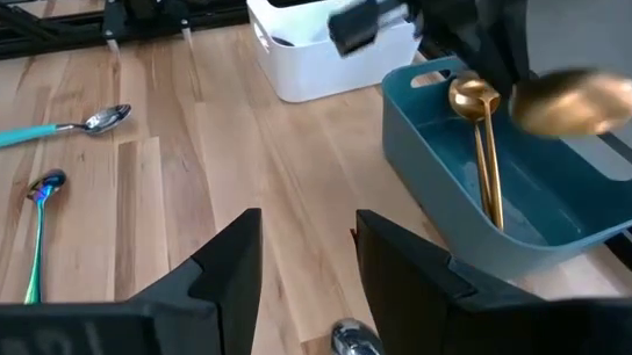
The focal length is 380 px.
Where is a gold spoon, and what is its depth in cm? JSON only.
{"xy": [579, 101], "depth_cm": 21.7}
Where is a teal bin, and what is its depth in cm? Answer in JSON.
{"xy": [568, 208], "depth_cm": 33.2}
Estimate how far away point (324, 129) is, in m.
0.42
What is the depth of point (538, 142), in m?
0.35
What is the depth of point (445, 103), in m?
0.40
